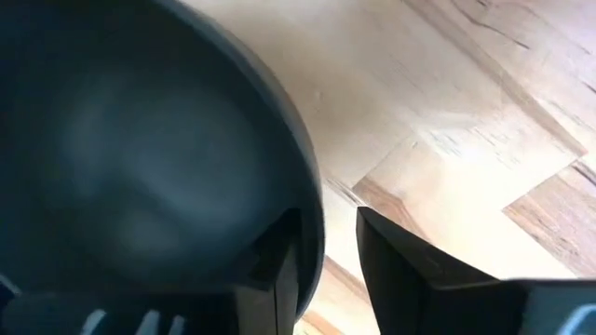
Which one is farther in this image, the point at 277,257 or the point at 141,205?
the point at 141,205

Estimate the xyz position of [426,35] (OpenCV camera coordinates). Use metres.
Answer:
(0.053, -0.057, 0.128)

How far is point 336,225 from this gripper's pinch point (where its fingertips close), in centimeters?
7.0

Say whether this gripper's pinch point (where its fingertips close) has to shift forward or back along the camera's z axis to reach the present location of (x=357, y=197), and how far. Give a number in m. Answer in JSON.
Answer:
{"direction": "forward", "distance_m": 0.058}

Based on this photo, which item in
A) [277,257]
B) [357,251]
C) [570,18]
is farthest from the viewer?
[357,251]

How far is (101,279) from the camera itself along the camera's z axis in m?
0.15

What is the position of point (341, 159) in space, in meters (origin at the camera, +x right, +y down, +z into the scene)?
(0.020, -0.005, 0.160)

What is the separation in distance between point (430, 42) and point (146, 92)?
12.8 cm

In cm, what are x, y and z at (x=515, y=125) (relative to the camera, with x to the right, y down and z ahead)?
(9.6, -2.0, 13.6)

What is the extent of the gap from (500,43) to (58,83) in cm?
18.8

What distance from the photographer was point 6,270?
0.13m

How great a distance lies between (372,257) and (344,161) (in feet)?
0.26

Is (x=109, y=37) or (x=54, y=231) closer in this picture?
(x=109, y=37)

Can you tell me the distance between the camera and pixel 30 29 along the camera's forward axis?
111mm

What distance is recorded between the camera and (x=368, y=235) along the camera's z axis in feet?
0.29

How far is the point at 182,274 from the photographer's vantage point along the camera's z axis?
0.15m

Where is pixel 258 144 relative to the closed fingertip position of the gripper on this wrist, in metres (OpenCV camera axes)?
(-0.031, -0.029, 0.029)

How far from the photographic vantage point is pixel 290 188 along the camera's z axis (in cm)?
13.5

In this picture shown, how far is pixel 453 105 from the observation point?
5.42 inches

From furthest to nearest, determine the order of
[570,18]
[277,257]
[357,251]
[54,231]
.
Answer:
1. [357,251]
2. [54,231]
3. [570,18]
4. [277,257]

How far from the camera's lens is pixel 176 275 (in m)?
0.15

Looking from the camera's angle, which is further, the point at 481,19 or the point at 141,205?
the point at 141,205

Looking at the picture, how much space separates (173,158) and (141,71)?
0.04 m

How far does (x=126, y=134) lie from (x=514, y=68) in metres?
0.18

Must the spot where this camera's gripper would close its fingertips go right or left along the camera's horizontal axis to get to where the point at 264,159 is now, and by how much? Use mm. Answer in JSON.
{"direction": "left", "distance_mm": 28}

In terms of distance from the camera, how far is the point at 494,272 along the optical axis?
169 mm
